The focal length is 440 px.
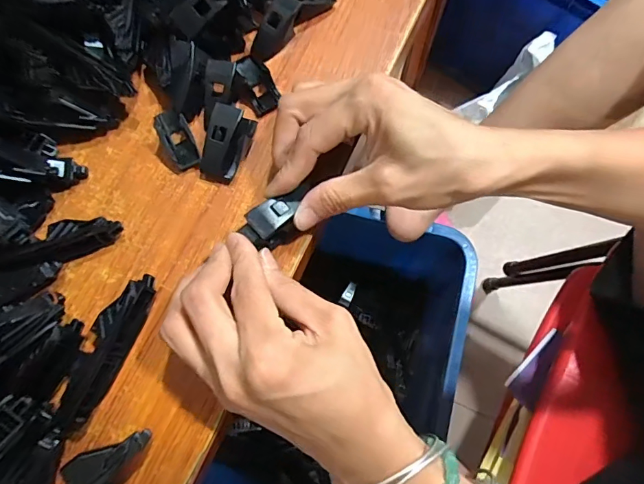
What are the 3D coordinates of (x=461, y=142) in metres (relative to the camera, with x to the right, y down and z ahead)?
(0.066, -0.047, 0.210)

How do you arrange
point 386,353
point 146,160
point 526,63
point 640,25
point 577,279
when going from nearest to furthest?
1. point 146,160
2. point 640,25
3. point 577,279
4. point 386,353
5. point 526,63

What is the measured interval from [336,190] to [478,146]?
2.81 inches

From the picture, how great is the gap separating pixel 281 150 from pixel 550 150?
0.14 m

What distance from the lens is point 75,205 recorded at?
265 millimetres

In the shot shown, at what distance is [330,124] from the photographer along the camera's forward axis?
214 mm

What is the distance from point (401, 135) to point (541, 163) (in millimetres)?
74

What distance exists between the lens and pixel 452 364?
52.9 centimetres

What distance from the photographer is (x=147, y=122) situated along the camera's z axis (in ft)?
0.91

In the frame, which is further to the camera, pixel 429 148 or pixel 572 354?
pixel 572 354

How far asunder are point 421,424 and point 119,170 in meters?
0.52

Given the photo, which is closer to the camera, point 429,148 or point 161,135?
point 429,148

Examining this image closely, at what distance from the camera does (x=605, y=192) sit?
24.2cm

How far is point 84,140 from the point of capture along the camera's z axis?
277 millimetres

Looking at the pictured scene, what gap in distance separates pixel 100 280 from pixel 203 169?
86 mm

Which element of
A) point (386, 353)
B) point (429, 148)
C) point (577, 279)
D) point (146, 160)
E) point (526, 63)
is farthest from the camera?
point (526, 63)

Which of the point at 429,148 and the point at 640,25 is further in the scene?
the point at 640,25

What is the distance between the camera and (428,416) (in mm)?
622

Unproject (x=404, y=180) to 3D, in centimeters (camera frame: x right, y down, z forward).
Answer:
(4.0, -2.9, 21.2)

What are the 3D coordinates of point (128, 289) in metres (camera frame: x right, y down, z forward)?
(-0.103, 0.025, 0.235)

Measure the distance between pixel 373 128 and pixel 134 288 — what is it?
0.15 m

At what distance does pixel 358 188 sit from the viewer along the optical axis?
221mm

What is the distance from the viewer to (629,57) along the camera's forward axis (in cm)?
35.5
